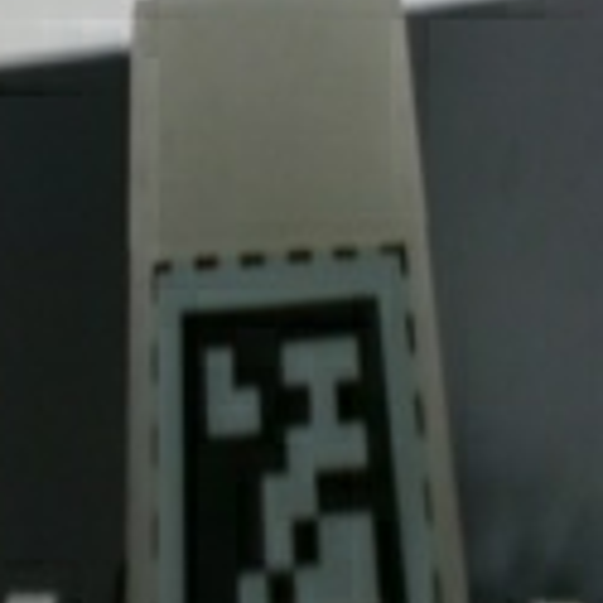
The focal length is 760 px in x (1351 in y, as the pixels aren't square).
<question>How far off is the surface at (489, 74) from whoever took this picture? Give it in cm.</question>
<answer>24.0</answer>
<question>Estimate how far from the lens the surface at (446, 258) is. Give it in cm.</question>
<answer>27.5</answer>
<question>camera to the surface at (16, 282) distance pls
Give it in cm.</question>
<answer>25.0</answer>
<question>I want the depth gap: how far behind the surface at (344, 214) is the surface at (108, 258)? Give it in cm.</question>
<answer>18.1</answer>
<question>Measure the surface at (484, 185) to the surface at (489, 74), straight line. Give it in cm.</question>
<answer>2.8</answer>
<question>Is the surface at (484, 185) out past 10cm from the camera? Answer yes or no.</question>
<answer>yes</answer>
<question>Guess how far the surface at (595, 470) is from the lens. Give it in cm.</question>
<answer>34.9</answer>
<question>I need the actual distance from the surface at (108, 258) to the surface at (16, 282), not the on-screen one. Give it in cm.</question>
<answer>3.1</answer>
